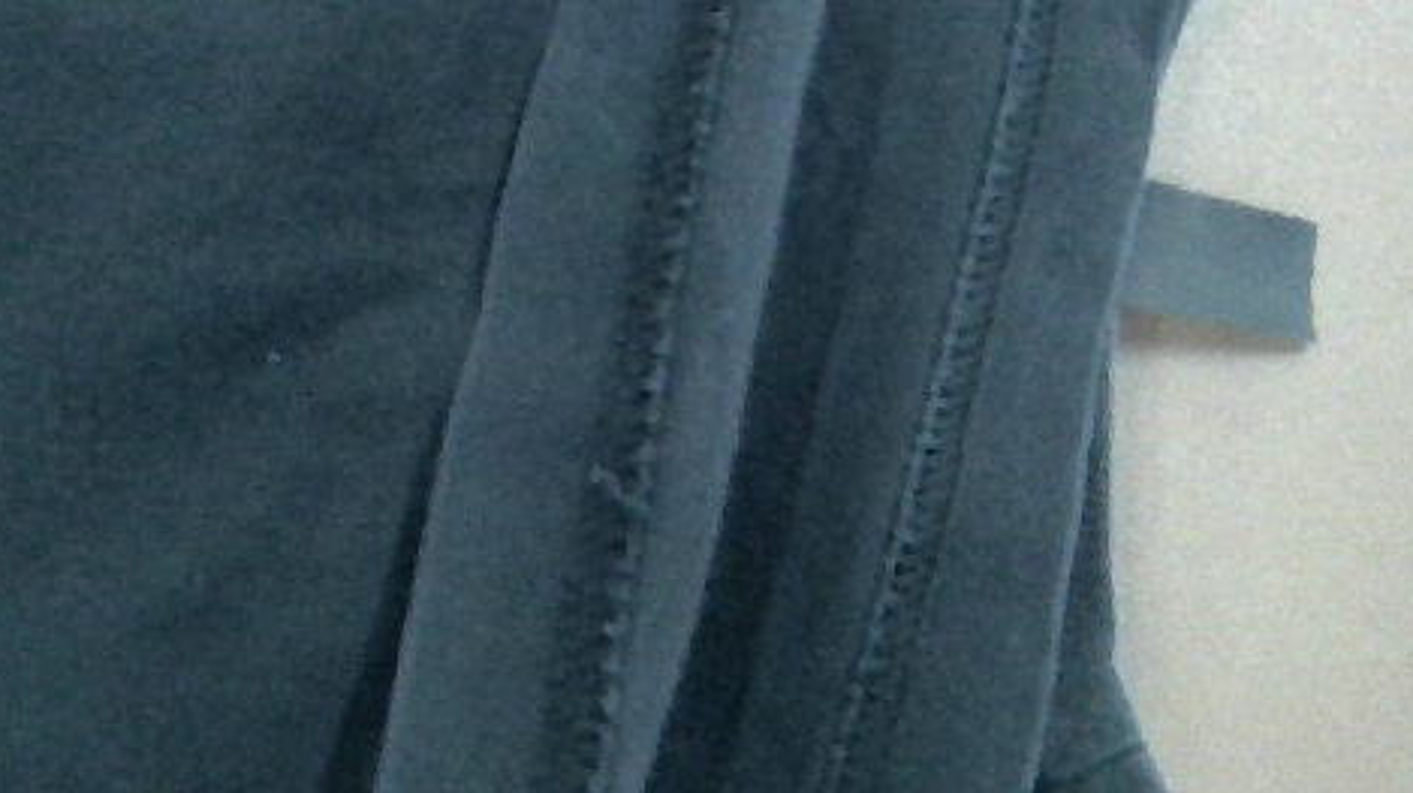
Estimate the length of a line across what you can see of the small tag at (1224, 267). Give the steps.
Physical size ≈ 1.5 cm
Edge pixels: (1214, 319), (1238, 204)
Apparent size = sqrt((1238 - 1214)^2 + (319 - 204)^2) = 117 px
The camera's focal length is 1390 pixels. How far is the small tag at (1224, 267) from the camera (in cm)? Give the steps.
Depth = focal length * physical size / apparent size = 1390 * 1.5 / 117 = 17.8 cm
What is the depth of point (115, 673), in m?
0.14
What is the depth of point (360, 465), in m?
0.15
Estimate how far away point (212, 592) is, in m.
0.14
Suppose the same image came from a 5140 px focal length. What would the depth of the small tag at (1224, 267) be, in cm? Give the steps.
Depth = focal length * physical size / apparent size = 5140 * 1.5 / 117 = 65.9 cm
